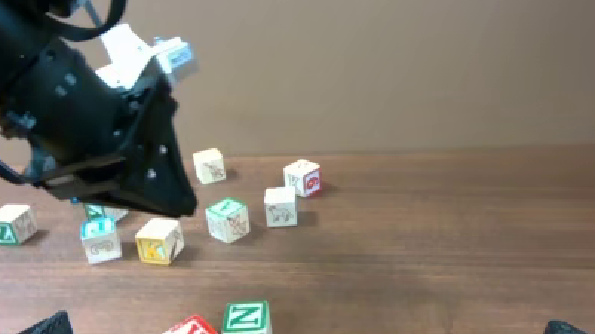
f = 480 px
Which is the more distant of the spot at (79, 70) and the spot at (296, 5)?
the spot at (296, 5)

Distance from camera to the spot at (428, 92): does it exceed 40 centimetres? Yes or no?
yes

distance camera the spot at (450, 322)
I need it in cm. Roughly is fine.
about 35 centimetres

